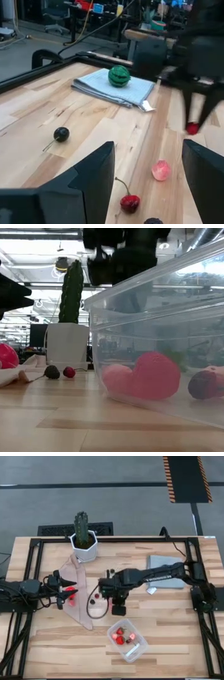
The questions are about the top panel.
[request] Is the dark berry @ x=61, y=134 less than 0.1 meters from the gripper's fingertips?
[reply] No.
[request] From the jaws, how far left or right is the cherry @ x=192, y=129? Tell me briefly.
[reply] Probably 0.081 meters right.
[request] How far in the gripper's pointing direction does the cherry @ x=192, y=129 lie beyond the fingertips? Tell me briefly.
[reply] About 0.169 meters, forward only.
